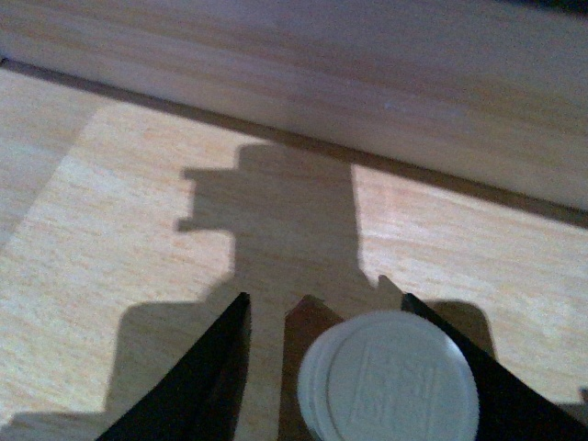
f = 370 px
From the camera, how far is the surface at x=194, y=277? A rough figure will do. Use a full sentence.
From the viewpoint of this photo, the surface at x=194, y=277 is 12 centimeters away.
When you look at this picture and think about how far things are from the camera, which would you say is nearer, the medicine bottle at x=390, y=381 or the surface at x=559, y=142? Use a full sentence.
Of the medicine bottle at x=390, y=381 and the surface at x=559, y=142, the lower depth value goes to the medicine bottle at x=390, y=381.
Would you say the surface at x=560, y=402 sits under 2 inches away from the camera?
Nope
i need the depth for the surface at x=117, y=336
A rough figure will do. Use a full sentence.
The camera sees the surface at x=117, y=336 at a depth of 11 centimeters.
